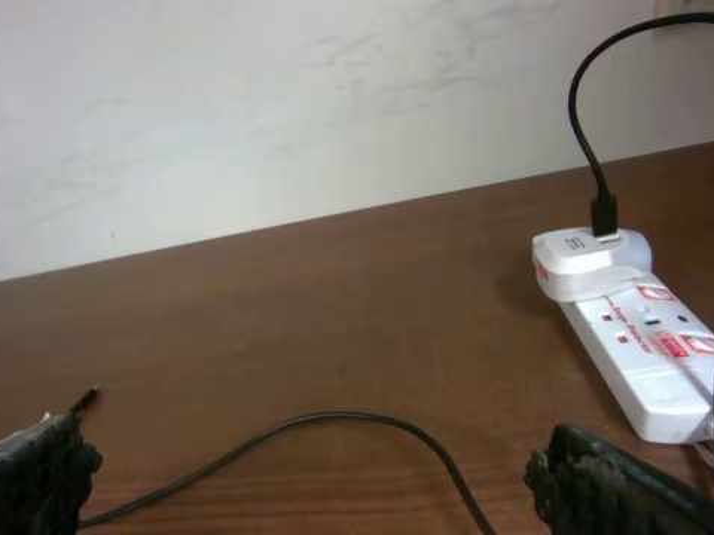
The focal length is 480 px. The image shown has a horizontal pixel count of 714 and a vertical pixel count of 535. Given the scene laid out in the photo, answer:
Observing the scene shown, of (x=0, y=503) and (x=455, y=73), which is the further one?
(x=455, y=73)

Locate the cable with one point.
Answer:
[330,418]

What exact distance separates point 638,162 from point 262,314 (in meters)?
0.472

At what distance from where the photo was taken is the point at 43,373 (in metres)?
0.444

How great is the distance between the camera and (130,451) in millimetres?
337

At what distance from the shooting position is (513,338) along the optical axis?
0.368m

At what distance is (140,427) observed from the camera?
0.356 meters

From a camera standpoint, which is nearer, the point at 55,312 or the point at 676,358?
the point at 676,358

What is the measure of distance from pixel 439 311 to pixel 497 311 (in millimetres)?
46

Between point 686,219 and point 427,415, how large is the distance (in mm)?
327

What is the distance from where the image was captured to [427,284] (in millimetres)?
451

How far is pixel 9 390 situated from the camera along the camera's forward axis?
430 mm

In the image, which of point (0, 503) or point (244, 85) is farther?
point (244, 85)

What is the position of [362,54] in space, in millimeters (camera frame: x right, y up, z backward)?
(5, 238, -538)

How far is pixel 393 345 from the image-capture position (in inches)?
15.13

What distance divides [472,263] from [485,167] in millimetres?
189

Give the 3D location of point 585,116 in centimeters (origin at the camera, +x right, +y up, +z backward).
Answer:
(26.5, 17.6, -58.3)

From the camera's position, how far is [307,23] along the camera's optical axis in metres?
0.522
